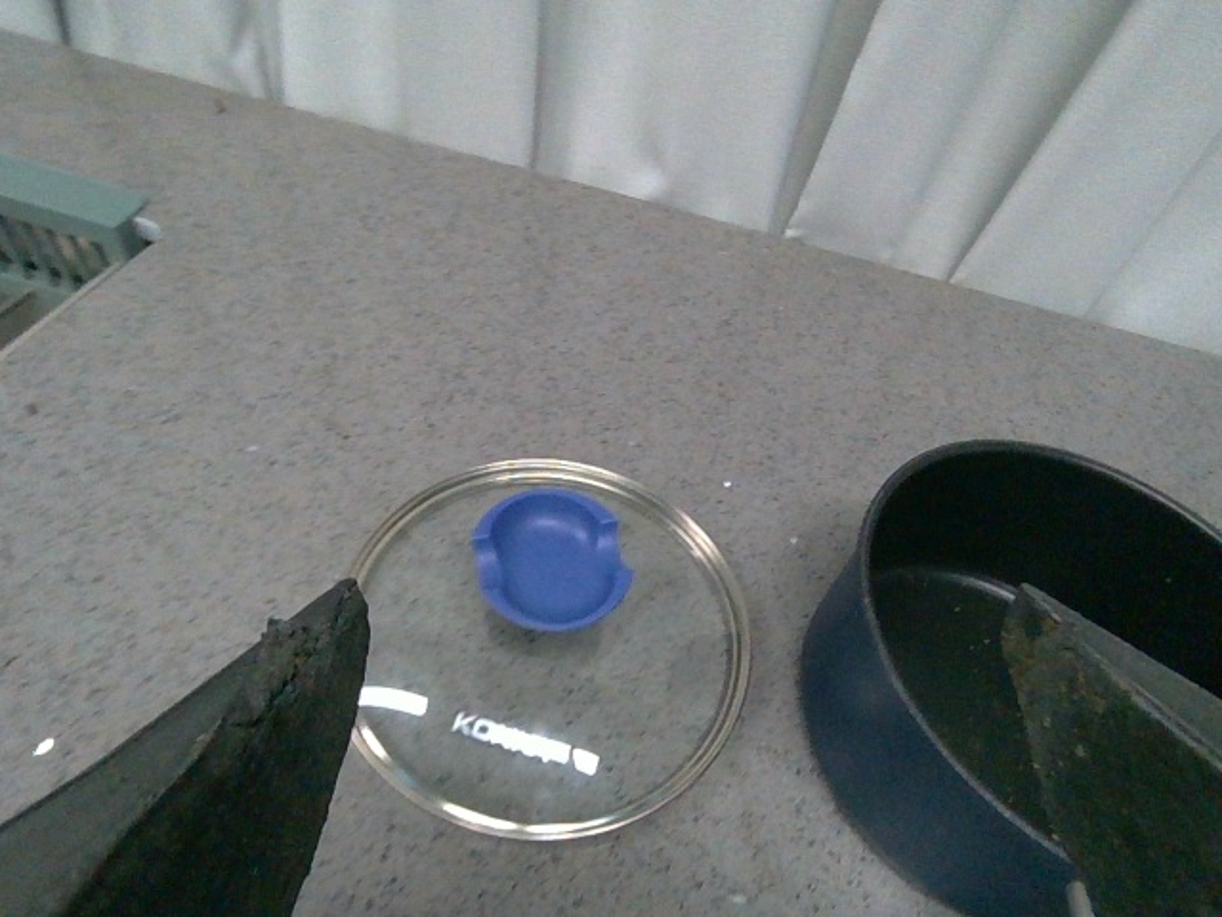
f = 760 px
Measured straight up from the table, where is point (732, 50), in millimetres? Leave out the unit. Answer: 117
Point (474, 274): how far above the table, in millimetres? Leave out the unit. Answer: 0
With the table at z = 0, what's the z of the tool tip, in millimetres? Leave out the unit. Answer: 194
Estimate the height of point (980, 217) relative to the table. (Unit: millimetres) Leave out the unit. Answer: 51
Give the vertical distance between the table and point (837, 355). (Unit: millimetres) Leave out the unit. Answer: 0
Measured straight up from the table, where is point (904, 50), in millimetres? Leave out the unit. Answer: 143
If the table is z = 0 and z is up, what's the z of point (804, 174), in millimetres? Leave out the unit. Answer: 49
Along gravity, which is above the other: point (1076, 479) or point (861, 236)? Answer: point (1076, 479)
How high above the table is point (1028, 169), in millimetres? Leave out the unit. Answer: 94
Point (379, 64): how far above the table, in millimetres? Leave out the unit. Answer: 52
